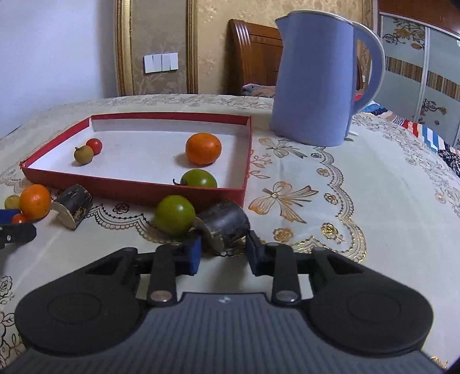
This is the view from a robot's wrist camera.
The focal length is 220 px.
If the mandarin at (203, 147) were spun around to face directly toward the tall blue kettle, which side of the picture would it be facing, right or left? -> right
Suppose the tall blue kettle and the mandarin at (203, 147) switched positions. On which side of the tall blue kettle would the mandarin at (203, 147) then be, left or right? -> right
